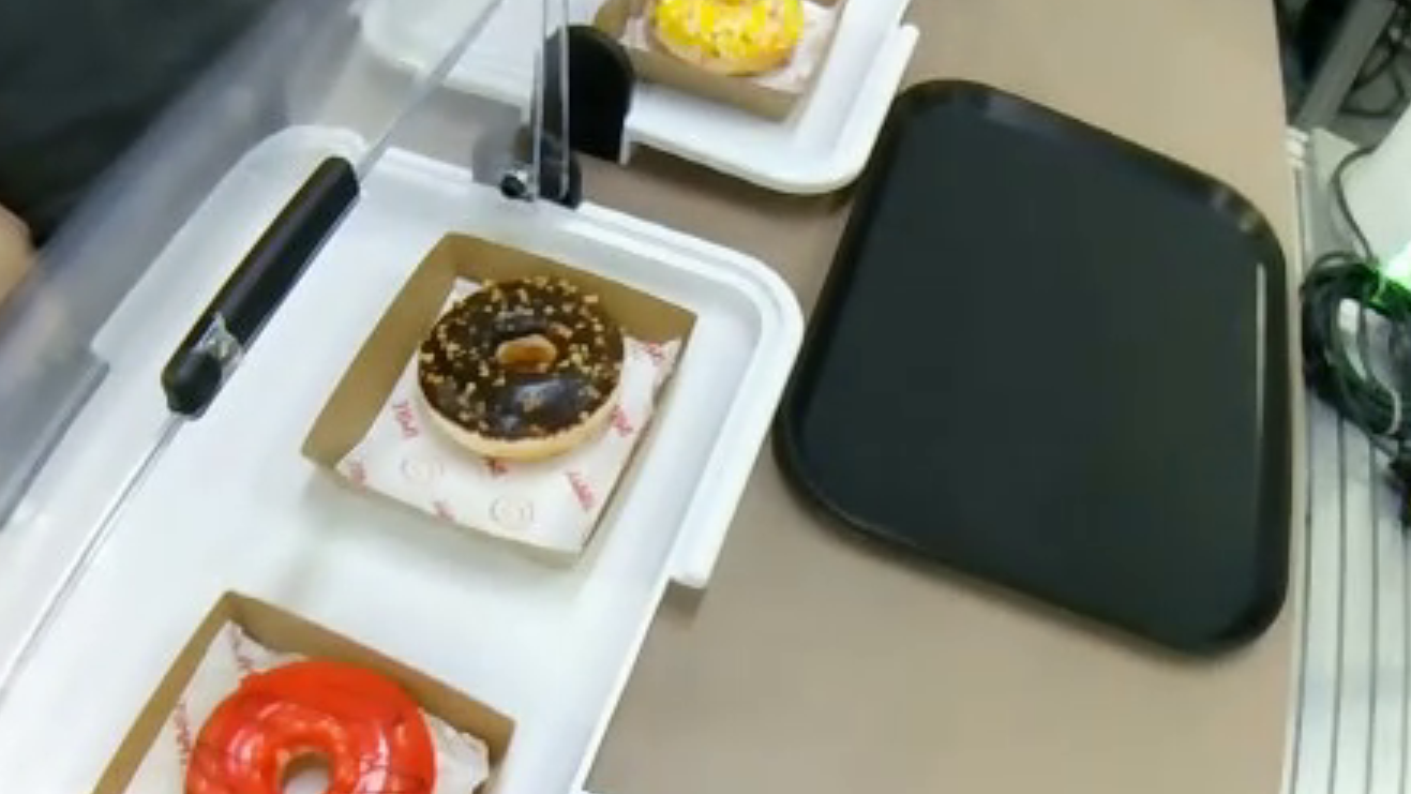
1. If the screen darkens row by row starting at the top, which of the red donut located at (345,718) or the yellow-glazed sprinkled donut located at (724,14) goes dark first?
The yellow-glazed sprinkled donut.
2. Cropping away the lower part of the picture bit by bit, which of the yellow-glazed sprinkled donut located at (724,14) or the chocolate donut located at (525,358) is the last to remain?
The yellow-glazed sprinkled donut.
3. Which way would you flick the yellow-glazed sprinkled donut located at (724,14), right or left from the camera's view, to widen its gap to the red donut located at (345,718)?
Right.
